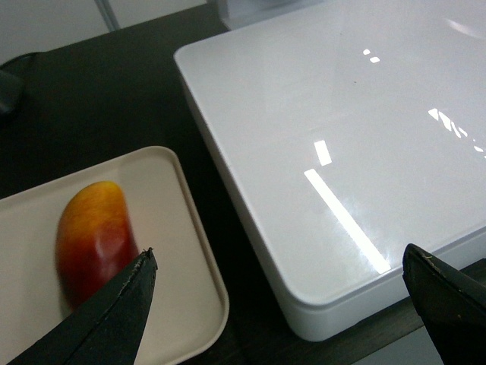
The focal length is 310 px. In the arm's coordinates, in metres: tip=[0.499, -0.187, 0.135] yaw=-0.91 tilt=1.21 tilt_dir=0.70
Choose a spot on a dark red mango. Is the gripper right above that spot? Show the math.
Dark red mango: at (94, 240)
Going straight down, the gripper lands at: (287, 352)
Error right in the image ~ -0.137 m
Error up in the image ~ 0.070 m
Image right, in the arm's axes = (cos(yaw), sin(yaw)) = (cos(-0.91), sin(-0.91)) = (0.614, -0.790)
Image up, in the arm's axes = (-sin(yaw), cos(yaw)) = (0.790, 0.614)
Move = error right * image right + error up * image up = -0.137 * (0.614, -0.790) + 0.070 * (0.790, 0.614) = (-0.029, 0.151) m
Goal = tip + move = (0.499, -0.187) + (-0.029, 0.151) = (0.470, -0.036) m
Length of the move = sqrt((-0.029)**2 + 0.151**2) = 0.154 m
Lined up (within 0.02 m)? 0.154 >= 0.02, so no
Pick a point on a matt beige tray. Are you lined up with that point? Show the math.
Matt beige tray: at (186, 251)
Going straight down, the gripper lands at: (287, 352)
Error right in the image ~ -0.082 m
Error up in the image ~ 0.082 m
Image right, in the arm's axes = (cos(yaw), sin(yaw)) = (cos(-0.91), sin(-0.91)) = (0.614, -0.790)
Image up, in the arm's axes = (-sin(yaw), cos(yaw)) = (0.790, 0.614)
Move = error right * image right + error up * image up = -0.082 * (0.614, -0.790) + 0.082 * (0.790, 0.614) = (0.014, 0.115) m
Goal = tip + move = (0.499, -0.187) + (0.014, 0.115) = (0.513, -0.072) m
Length of the move = sqrt(0.014**2 + 0.115**2) = 0.116 m
Lined up (within 0.02 m)? 0.116 >= 0.02, so no
